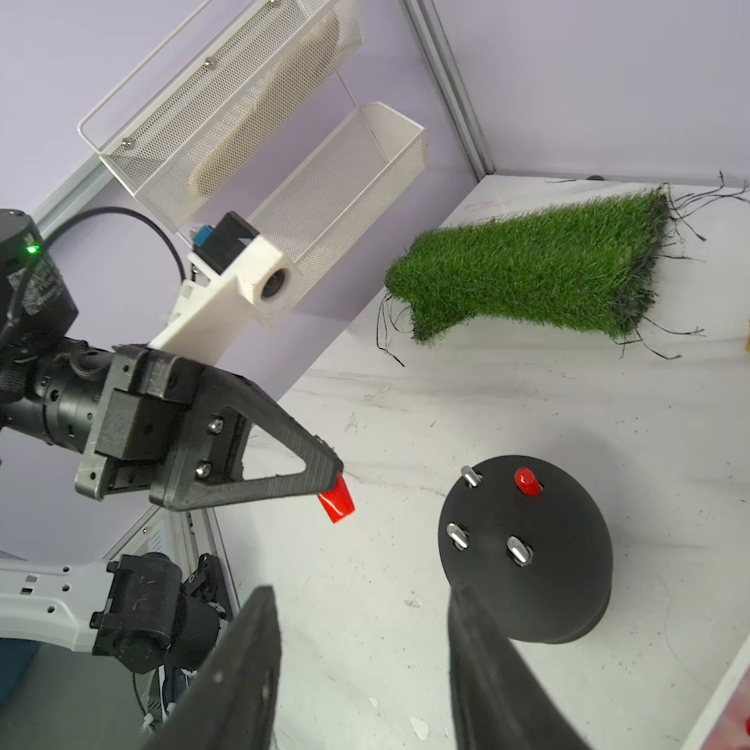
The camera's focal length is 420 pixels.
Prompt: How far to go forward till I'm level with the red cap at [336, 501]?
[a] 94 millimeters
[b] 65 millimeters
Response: [a]

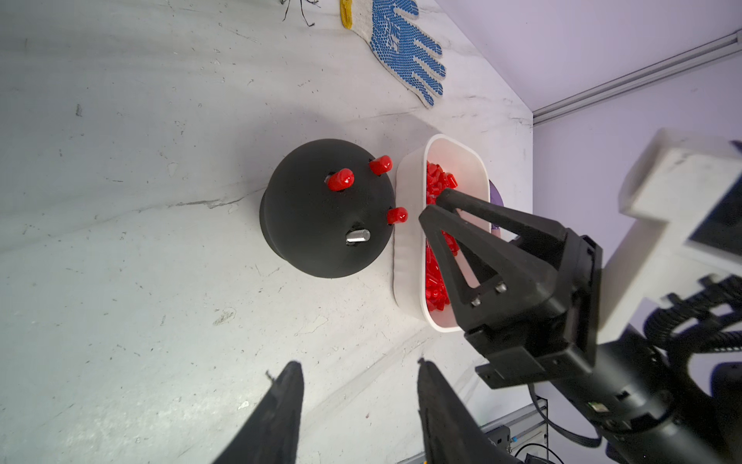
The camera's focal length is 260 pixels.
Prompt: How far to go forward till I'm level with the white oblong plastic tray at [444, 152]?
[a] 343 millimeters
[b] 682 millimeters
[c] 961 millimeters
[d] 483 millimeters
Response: [a]

